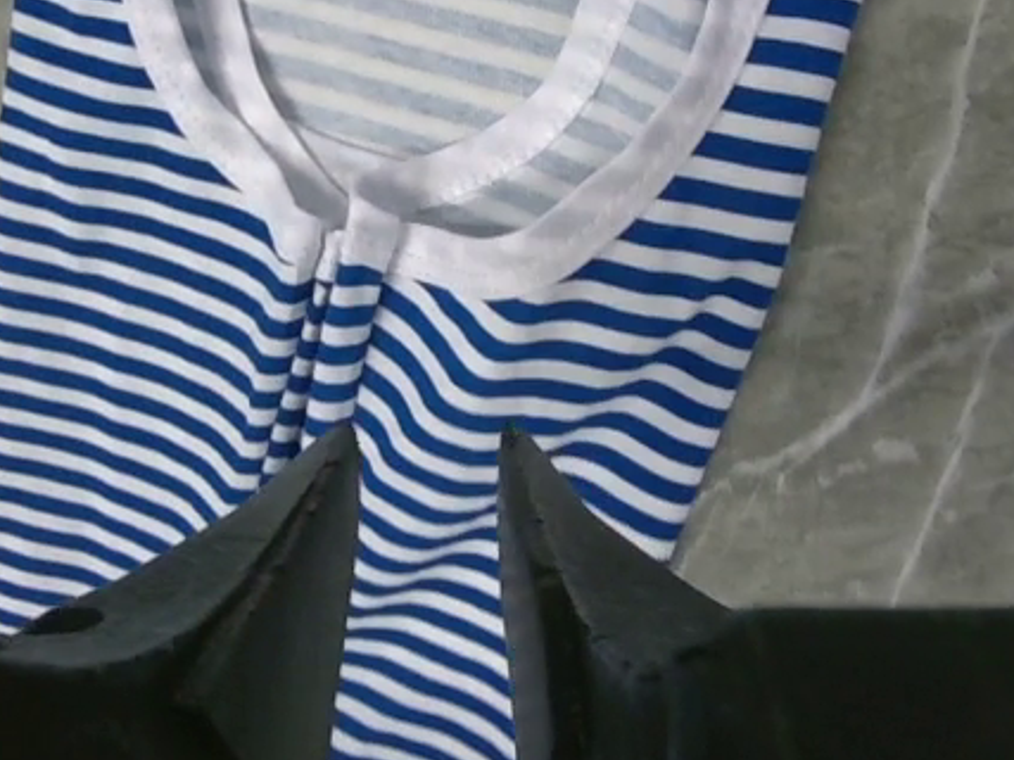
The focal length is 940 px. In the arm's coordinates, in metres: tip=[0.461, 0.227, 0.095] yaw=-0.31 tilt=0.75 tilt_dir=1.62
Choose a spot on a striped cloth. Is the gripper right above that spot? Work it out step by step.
Striped cloth: pixel (421, 81)
Where the gripper would land: (535, 363)
Gap right in the picture ≈ -0.029 m
Gap up in the picture ≈ 0.064 m
Picture right, in the arm's axes = (cos(yaw), sin(yaw)) = (cos(-0.31), sin(-0.31)) = (0.952, -0.305)
Picture up, in the arm's axes = (-sin(yaw), cos(yaw)) = (0.305, 0.952)
Move = gap right × picture right + gap up × picture up = -0.029 × (0.952, -0.305) + 0.064 × (0.305, 0.952) = (-0.008, 0.070) m
New position = tip + move = (0.461, 0.227) + (-0.008, 0.070) = (0.453, 0.297) m
Length of the move = √((-0.008)² + 0.070²) = 0.070 m
Lined up (within 0.02 m)? 0.070 ≥ 0.02, so no
